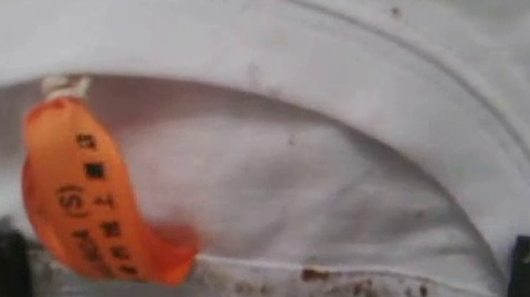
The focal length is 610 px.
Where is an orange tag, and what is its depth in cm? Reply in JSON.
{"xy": [82, 194], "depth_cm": 9.4}
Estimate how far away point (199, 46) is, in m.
0.105
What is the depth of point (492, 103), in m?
0.112
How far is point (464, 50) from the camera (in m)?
0.111
